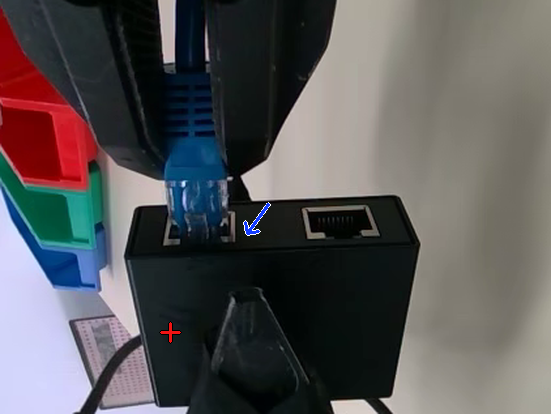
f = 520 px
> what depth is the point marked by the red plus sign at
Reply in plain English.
I'd say 12.0 cm.
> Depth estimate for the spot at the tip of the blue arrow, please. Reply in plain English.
The spot at the tip of the blue arrow sits about 11.4 cm away.
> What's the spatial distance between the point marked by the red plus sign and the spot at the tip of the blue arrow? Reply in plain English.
I get 3.1 cm.
